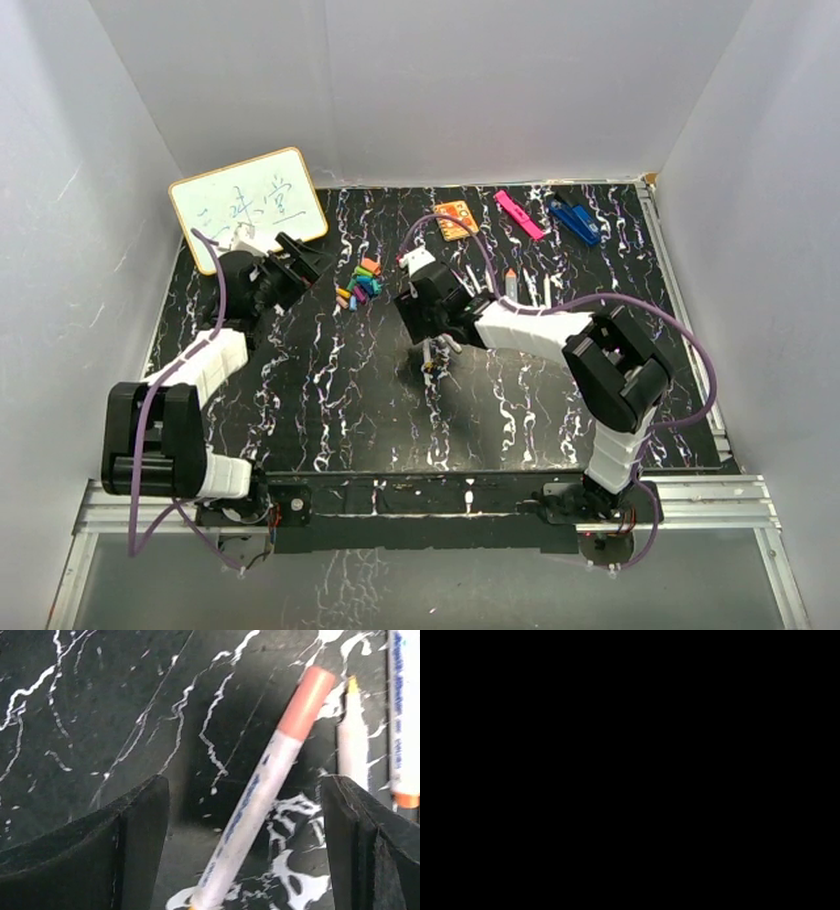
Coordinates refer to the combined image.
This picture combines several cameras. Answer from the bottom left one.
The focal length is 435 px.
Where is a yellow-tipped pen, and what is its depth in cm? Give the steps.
Position in the image: (354, 736)
Endpoints: (337, 733), (367, 733)
Size in the image = 367 − 337 = 30 px
Physical size ≈ 1.2 cm
Distance = focal length × physical size / size in the image = 435 × 1.2 / 30 = 17.4 cm
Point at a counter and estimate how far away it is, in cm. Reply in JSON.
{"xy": [50, 631], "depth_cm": 18.3}
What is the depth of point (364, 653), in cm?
18.2
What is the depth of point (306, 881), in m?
0.195
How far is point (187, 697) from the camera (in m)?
0.186
